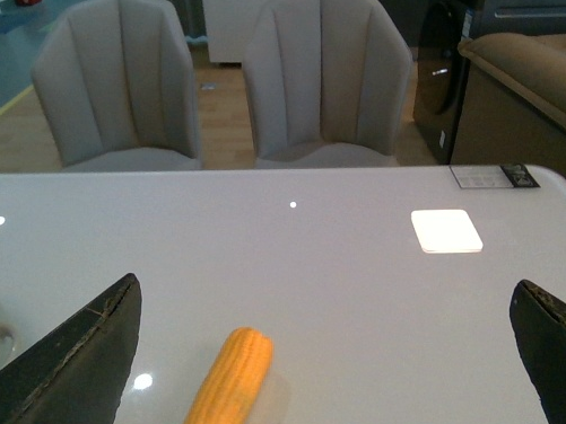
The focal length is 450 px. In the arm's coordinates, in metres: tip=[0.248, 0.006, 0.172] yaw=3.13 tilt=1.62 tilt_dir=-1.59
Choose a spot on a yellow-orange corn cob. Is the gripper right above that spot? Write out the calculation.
Yellow-orange corn cob: pixel (218, 412)
Where the gripper would land: below the image
Gap right in the image ≈ -0.075 m
Gap up in the image ≈ 0.172 m
Image right, in the arm's axes = (cos(yaw), sin(yaw)) = (cos(3.13), sin(3.13)) = (-1.000, 0.012)
Image up, in the arm's axes = (-sin(yaw), cos(yaw)) = (-0.012, -1.000)
Move = gap right × image right + gap up × image up = -0.075 × (-1.000, 0.012) + 0.172 × (-0.012, -1.000) = (0.073, -0.173) m
New position = tip + move = (0.248, 0.006) + (0.073, -0.173) = (0.321, -0.167) m
Distance to move = √(0.073² + (-0.173)²) = 0.188 m
Lined up (within 0.02 m)? 0.188 ≥ 0.02, so no
